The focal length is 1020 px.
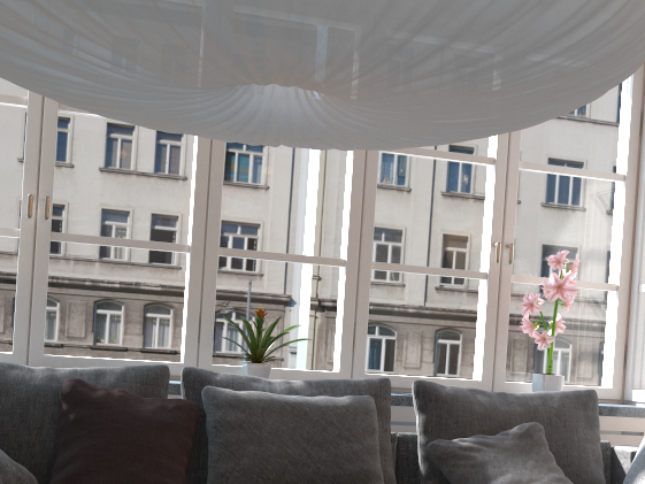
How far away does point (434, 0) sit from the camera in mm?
1546

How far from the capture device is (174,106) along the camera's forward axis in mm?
2095

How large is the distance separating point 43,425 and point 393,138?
1832mm

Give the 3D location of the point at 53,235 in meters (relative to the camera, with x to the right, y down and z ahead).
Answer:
(-1.10, -0.02, 4.21)

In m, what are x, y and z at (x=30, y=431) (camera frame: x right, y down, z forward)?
(-0.99, 0.64, 3.41)

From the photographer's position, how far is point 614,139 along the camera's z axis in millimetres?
53330

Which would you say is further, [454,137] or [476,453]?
[476,453]

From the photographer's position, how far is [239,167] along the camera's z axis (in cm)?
5892

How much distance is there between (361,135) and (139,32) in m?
0.68

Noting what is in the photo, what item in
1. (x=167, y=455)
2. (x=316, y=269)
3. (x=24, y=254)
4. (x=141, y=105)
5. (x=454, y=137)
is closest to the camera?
(x=141, y=105)

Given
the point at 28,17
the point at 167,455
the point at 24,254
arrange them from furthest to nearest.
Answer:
the point at 24,254 > the point at 167,455 > the point at 28,17

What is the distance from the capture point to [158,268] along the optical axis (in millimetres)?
58670

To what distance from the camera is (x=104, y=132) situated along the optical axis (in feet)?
195

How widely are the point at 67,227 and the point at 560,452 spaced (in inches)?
2258

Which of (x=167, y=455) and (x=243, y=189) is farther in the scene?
(x=243, y=189)

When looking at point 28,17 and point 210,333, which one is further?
point 210,333

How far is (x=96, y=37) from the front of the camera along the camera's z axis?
67.8 inches

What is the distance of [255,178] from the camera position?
58.8 m

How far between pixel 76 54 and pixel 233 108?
427 mm

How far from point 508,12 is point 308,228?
89.3ft

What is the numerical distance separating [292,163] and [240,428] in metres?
55.4

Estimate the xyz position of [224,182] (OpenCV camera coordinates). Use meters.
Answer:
(-5.55, -3.34, 58.93)

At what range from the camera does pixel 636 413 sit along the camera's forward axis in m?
4.50
